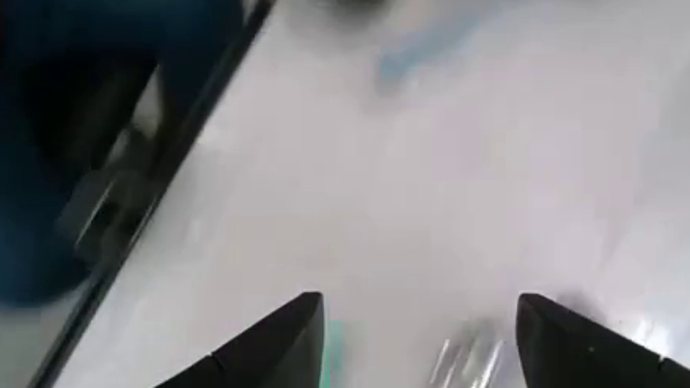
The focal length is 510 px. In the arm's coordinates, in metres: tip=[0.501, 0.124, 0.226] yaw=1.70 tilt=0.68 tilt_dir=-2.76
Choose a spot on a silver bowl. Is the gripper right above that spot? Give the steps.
Silver bowl: at (462, 371)
Going straight down, the gripper lands at: (461, 359)
Offset right in the picture ≈ 0.000 m
Offset up in the picture ≈ -0.008 m
Picture right, in the arm's axes = (cos(yaw), sin(yaw)) = (cos(1.70), sin(1.70)) = (-0.129, 0.992)
Picture up, in the arm's axes = (-sin(yaw), cos(yaw)) = (-0.992, -0.129)
Move = offset right × picture right + offset up × picture up = 0.000 × (-0.129, 0.992) + (-0.008) × (-0.992, -0.129) = (0.008, 0.001) m
Target = tip + move = (0.501, 0.124) + (0.008, 0.001) = (0.509, 0.125) m
Length of the move = √(0.008² + 0.001²) = 0.008 m
Lined up (within 0.02 m)? 0.008 < 0.02, so yes
